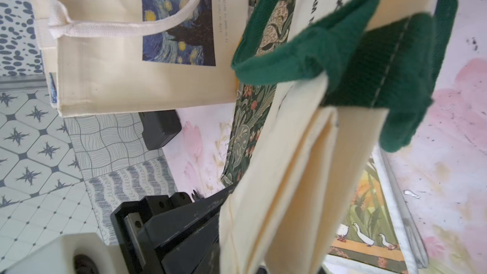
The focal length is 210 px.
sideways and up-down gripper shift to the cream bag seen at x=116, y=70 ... Left by 17.7 cm, then up by 3.9 cm.
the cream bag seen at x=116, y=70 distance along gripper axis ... 20.4 cm.
